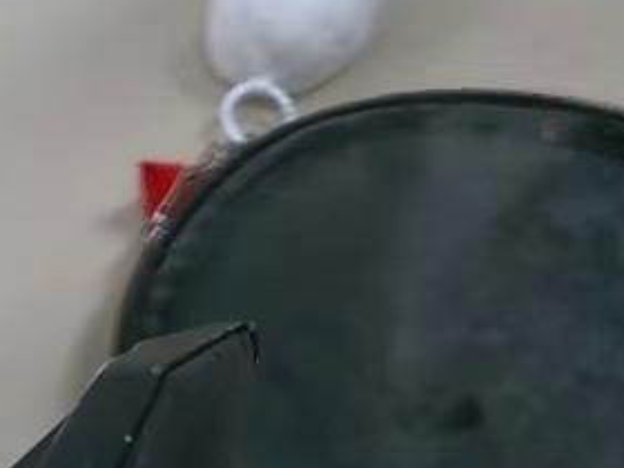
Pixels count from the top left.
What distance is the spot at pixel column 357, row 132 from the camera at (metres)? 0.245 metres
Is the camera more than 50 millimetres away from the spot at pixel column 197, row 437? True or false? true
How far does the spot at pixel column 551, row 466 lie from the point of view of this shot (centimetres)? 17.9 centimetres
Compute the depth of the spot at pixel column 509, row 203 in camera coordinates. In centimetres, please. 22.7 centimetres
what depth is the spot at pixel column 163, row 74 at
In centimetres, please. 30.9 centimetres
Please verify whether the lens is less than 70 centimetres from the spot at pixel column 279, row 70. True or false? true
